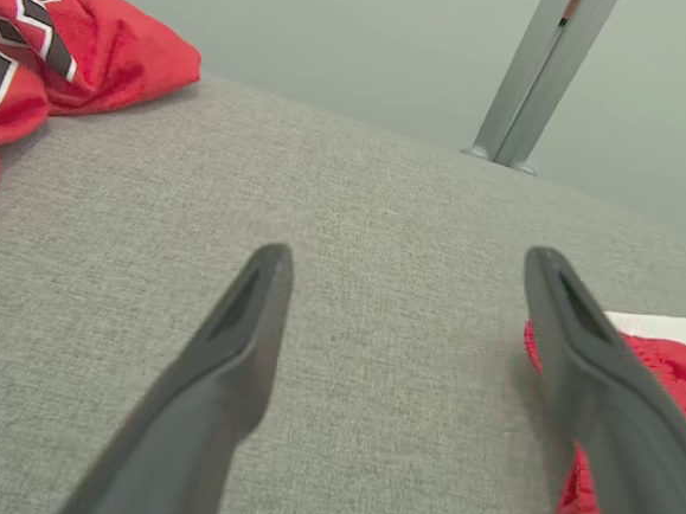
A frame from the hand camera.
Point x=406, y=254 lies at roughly 0.287 metres from the camera.
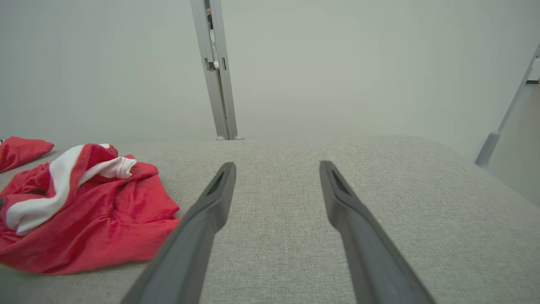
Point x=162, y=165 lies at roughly 0.350 metres from the camera.
